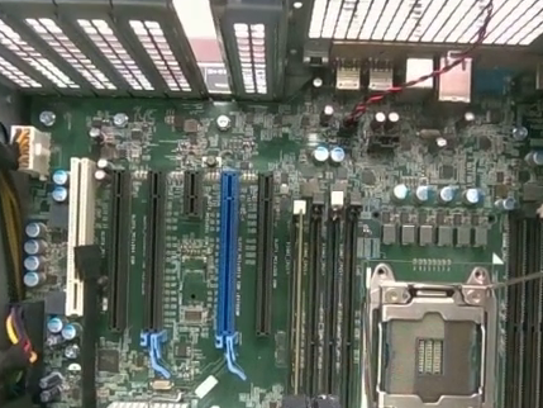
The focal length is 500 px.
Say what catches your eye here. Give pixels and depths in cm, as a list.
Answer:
- open processor socket (429, 351): 27.2 cm

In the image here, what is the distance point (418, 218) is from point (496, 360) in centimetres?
9.3

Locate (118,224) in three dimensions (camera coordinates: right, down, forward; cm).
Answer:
(-8.5, 1.2, 27.8)

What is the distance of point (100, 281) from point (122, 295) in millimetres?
14

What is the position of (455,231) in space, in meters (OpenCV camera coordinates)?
(0.104, 0.016, 0.279)

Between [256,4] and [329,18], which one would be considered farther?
[329,18]

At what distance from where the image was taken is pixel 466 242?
27.4 centimetres

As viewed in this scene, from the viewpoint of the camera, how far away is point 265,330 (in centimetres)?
26.9

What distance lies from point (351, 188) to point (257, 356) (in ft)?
0.357

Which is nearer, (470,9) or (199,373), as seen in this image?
(470,9)

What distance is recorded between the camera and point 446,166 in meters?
0.284

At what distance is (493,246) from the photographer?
28.1 centimetres

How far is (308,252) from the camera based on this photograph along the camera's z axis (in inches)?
11.00

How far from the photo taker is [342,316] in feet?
0.903

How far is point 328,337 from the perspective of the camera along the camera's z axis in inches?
10.72

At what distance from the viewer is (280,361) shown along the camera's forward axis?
27.4 centimetres

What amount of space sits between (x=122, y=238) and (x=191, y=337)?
0.067 meters

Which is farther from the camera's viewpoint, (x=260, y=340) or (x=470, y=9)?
(x=260, y=340)
